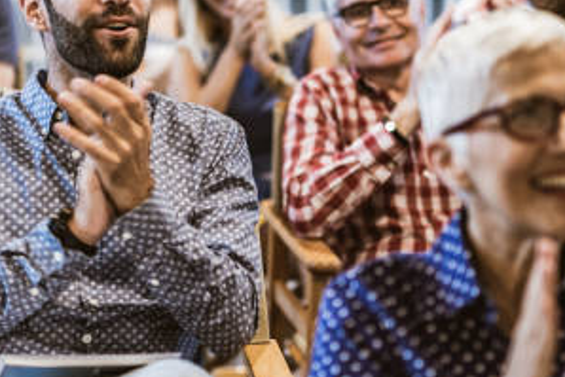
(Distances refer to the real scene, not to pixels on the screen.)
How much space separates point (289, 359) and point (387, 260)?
1.76m

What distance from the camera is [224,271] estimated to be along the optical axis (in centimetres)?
156

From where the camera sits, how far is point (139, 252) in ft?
4.83

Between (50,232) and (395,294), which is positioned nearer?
(395,294)

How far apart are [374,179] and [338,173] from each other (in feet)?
0.25

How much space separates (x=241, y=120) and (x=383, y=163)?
984 millimetres

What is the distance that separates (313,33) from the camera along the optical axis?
132 inches

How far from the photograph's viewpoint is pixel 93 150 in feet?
4.52

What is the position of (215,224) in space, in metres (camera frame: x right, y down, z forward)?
(-0.10, 0.05, 1.69)

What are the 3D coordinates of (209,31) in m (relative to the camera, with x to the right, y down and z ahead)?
(-0.22, -0.47, 3.34)

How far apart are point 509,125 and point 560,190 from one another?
0.08 meters

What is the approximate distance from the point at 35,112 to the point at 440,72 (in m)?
0.80

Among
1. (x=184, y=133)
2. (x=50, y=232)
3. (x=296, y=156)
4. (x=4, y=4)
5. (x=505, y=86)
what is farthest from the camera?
(x=4, y=4)

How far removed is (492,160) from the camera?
1111mm

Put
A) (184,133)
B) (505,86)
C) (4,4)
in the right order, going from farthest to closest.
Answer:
(4,4), (184,133), (505,86)

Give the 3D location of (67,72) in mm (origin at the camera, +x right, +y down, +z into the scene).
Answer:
(-345, -185, 1762)

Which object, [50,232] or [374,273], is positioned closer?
[374,273]

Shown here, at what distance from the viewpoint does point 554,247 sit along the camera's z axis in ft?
3.54

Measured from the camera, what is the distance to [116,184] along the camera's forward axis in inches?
56.1

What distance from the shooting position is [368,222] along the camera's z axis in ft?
7.90

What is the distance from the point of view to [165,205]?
1470mm

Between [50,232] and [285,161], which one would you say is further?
[285,161]

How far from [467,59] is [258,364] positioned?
0.74 metres
